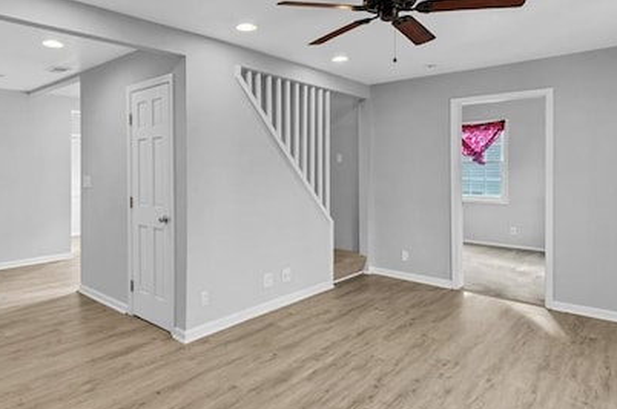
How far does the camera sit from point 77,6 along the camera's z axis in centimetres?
248

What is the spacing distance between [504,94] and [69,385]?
481 cm

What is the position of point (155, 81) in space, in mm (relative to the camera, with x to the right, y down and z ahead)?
(-1345, -1079, 3443)

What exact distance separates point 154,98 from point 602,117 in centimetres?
416

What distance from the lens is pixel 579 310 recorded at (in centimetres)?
451

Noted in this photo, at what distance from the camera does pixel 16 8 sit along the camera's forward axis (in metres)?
2.19

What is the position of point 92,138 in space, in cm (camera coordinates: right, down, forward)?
(-238, -73, 428)

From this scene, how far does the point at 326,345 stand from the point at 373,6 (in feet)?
8.29

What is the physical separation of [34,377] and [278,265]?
226 centimetres

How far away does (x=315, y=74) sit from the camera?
15.2ft

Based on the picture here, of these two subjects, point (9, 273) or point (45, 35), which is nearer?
point (45, 35)

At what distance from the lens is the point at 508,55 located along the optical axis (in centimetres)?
435

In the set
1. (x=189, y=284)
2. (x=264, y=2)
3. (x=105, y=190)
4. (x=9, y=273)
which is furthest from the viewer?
(x=9, y=273)

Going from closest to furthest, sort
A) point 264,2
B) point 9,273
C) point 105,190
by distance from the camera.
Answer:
1. point 264,2
2. point 105,190
3. point 9,273

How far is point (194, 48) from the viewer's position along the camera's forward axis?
3241 mm

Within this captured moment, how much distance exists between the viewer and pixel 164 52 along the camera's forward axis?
3.08 metres

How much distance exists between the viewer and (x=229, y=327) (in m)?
3.72

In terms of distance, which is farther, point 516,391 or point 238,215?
point 238,215

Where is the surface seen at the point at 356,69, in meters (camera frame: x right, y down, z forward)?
(0.52, -1.53, 4.71)

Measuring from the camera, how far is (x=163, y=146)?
136 inches

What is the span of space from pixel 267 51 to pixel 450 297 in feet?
10.7

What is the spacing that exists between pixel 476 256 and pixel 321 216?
338cm
